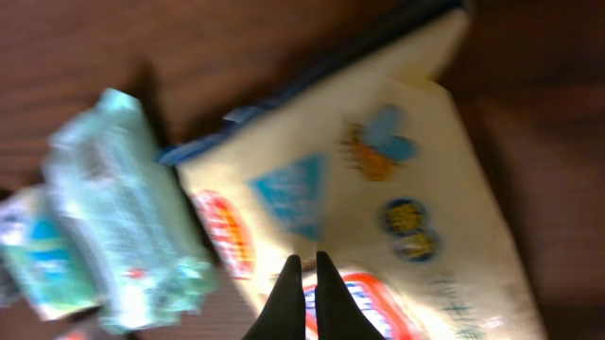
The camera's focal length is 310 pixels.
less depth (pixel [501, 195] vs pixel [97, 21]) = pixel [501, 195]
pixel [595, 107] distance from lens = 4.2 in
far object pixel [181, 320] vs pixel [464, 75] = pixel [181, 320]
pixel [547, 183] depth value = 4.6 in
pixel [564, 249] depth from viewpoint = 4.8 in
